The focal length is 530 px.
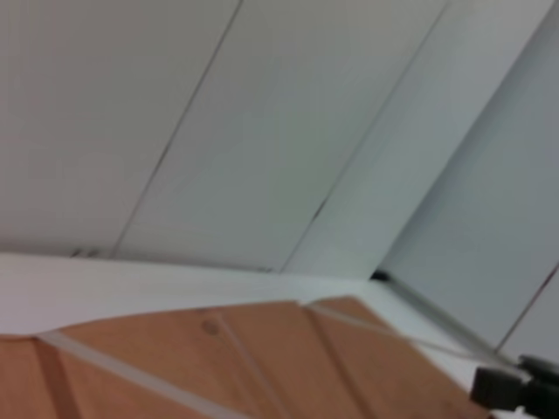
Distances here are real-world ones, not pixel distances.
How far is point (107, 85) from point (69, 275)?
0.259 metres

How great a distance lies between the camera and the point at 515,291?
1.221 meters

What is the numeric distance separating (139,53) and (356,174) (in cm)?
55.1

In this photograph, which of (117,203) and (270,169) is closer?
(117,203)

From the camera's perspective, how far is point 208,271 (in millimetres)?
952

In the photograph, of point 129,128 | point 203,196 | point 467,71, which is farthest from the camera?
point 467,71

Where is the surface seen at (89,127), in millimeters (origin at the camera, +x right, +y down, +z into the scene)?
(-237, -108, 689)

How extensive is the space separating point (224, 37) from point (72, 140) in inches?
9.64

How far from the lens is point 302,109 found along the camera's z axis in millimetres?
897

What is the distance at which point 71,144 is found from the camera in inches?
27.03

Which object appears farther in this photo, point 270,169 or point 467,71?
point 467,71

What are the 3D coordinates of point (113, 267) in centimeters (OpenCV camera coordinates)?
(-24.0, 8.4, 79.9)

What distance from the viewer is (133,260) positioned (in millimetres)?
857

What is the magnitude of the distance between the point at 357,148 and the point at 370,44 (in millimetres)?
211

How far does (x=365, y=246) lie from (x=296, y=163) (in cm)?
40.6

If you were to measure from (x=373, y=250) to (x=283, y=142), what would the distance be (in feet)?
1.691

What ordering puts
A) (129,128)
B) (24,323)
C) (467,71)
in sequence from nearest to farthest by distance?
(24,323) → (129,128) → (467,71)

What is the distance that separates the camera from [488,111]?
1.287 m

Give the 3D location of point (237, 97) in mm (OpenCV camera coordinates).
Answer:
(-55, -173, 801)

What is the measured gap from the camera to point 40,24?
58.9cm

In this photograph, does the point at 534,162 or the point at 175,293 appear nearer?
the point at 175,293

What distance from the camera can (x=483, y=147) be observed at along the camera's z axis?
129.0cm

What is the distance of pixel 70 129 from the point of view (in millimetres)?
675
